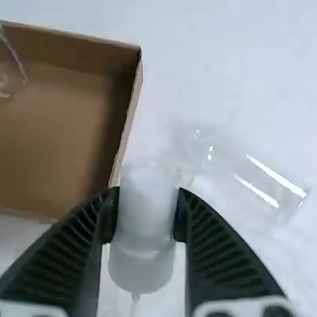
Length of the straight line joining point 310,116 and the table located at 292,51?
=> 0.074 m.
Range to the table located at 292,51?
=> 0.365 m.
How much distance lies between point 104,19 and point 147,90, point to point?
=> 0.100 m.
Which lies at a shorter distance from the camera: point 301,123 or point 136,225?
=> Point 136,225.
